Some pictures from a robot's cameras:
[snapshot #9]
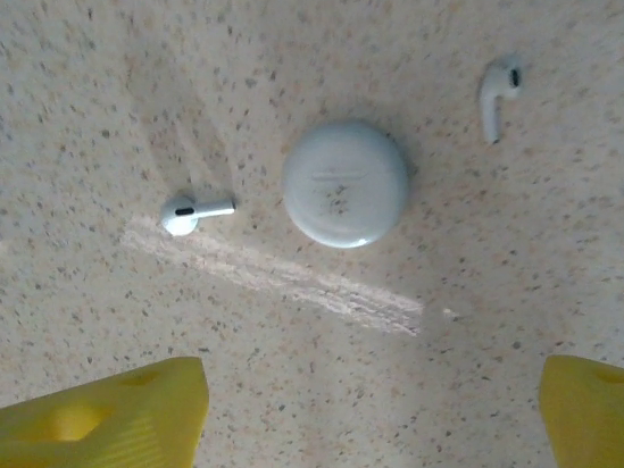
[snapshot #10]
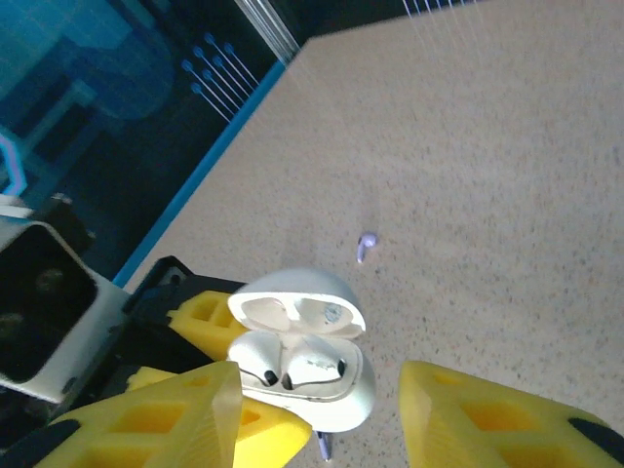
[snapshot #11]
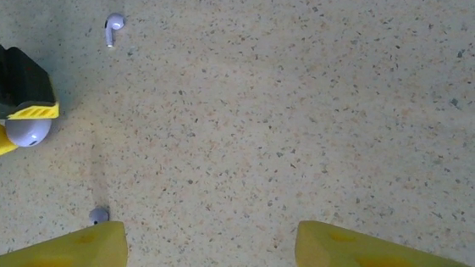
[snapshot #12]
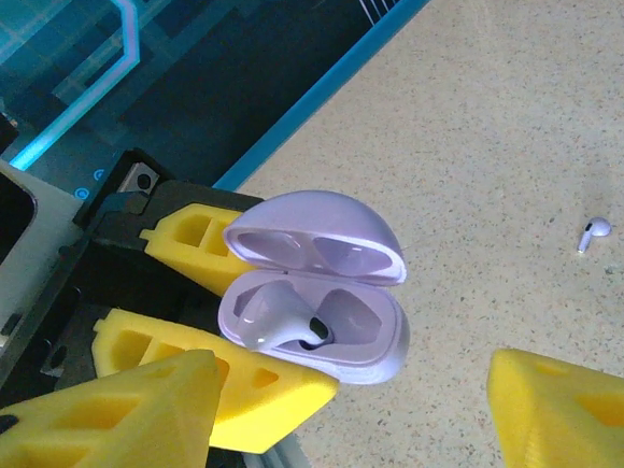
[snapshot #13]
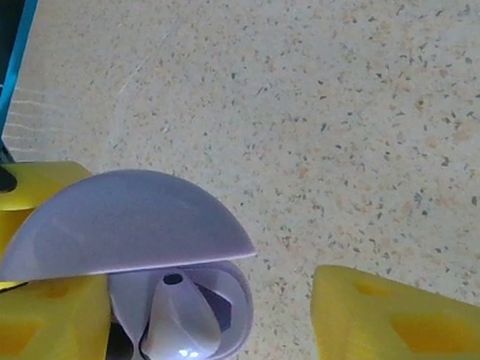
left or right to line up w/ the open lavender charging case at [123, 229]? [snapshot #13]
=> left
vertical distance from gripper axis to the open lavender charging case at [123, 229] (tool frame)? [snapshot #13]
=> 1.9 cm up
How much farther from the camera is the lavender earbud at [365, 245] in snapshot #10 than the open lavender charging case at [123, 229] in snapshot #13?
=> 31.7 cm
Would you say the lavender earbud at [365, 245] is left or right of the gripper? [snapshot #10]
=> right
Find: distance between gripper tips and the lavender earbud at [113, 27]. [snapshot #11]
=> 27.3 cm
